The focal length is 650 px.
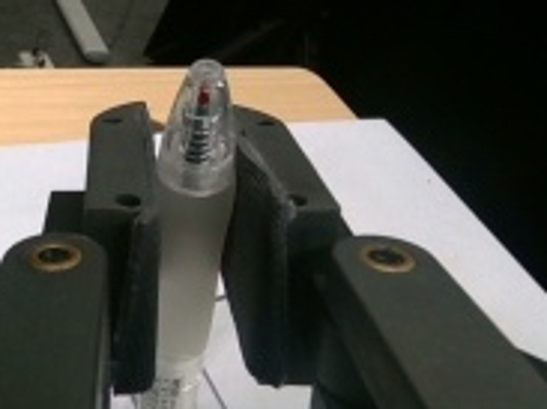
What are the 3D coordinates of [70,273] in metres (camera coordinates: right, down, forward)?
(-0.022, 0.008, 0.068)

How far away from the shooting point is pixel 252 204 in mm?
90

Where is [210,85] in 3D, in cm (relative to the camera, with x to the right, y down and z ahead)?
(-0.9, -1.6, 8.8)

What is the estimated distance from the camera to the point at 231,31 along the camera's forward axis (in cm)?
142.2

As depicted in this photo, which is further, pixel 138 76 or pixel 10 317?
pixel 138 76

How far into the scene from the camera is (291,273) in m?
0.08

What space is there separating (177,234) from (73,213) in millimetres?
15

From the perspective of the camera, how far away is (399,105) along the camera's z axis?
125.2 cm

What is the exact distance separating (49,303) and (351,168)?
1.625 ft

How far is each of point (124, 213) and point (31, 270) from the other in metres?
0.01

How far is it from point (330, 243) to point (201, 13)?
1.45 meters

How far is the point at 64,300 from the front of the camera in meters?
0.06

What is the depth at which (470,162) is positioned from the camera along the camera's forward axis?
1.17 meters

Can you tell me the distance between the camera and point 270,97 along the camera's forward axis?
60.7cm

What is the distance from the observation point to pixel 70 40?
5.101 ft

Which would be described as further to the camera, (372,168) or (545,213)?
(545,213)

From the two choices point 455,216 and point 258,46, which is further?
point 258,46

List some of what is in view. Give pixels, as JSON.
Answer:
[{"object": "clear pen", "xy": [183, 258]}]
